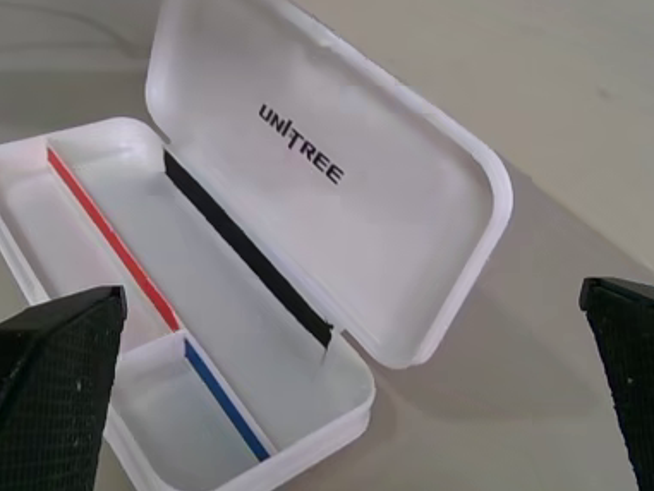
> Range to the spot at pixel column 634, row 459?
9 centimetres
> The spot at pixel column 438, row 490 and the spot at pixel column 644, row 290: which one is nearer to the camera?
the spot at pixel column 644, row 290
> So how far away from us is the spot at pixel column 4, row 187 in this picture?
28 centimetres
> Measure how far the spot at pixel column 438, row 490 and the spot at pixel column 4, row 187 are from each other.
21 centimetres
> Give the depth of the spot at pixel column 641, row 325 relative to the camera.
9 centimetres
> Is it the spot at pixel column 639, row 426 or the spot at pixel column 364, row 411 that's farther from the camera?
the spot at pixel column 364, row 411
